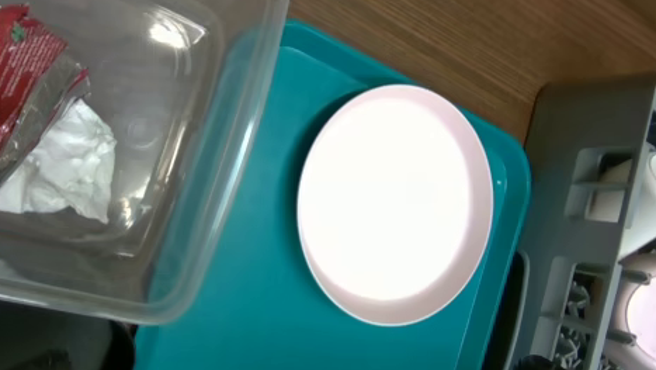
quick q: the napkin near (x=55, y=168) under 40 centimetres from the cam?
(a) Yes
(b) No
a
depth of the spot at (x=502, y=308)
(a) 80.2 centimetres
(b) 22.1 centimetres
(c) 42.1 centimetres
c
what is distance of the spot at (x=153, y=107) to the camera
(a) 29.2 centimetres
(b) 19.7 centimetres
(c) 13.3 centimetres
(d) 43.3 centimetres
a
